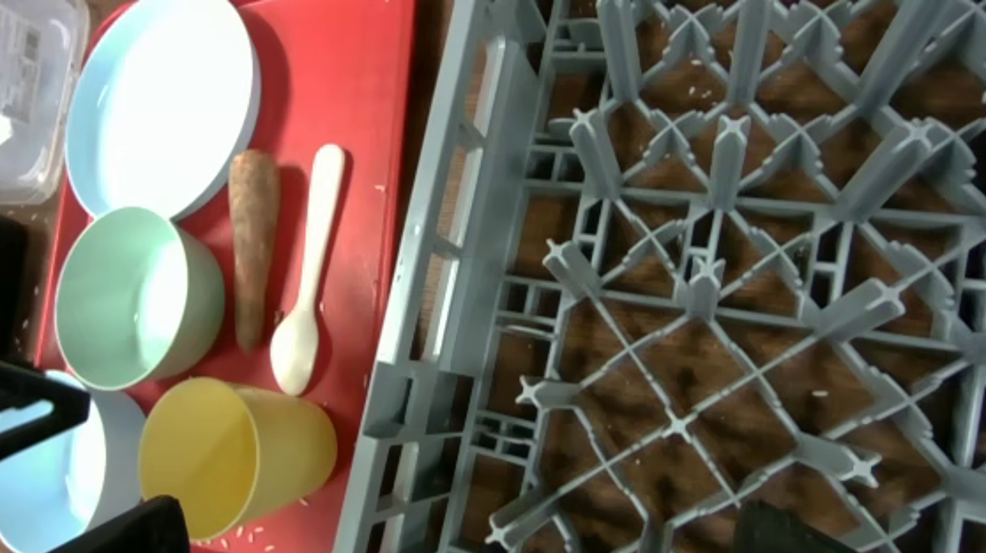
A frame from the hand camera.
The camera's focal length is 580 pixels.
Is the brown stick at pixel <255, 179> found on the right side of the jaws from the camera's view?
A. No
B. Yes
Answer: A
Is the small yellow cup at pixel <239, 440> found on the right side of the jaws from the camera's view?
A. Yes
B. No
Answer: B
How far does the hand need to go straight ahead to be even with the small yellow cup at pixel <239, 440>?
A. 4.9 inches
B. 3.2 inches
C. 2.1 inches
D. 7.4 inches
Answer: D
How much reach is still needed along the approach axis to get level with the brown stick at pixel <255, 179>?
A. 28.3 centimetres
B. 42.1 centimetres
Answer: A
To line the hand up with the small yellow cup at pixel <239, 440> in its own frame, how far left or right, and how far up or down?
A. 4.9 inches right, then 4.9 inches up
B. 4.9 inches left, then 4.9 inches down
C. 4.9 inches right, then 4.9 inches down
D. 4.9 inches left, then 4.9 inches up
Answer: B
